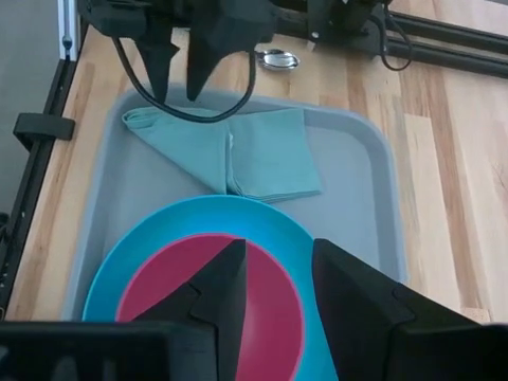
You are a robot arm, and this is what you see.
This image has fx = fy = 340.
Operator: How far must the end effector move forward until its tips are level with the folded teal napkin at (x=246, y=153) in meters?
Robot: roughly 0.314 metres
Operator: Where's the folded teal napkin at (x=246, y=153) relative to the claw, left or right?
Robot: left
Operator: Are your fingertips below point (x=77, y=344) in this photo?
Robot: no
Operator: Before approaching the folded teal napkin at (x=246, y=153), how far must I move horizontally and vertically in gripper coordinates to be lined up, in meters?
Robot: left: 0.012 metres / down: 0.047 metres
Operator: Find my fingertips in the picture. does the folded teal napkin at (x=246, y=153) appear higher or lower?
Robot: higher
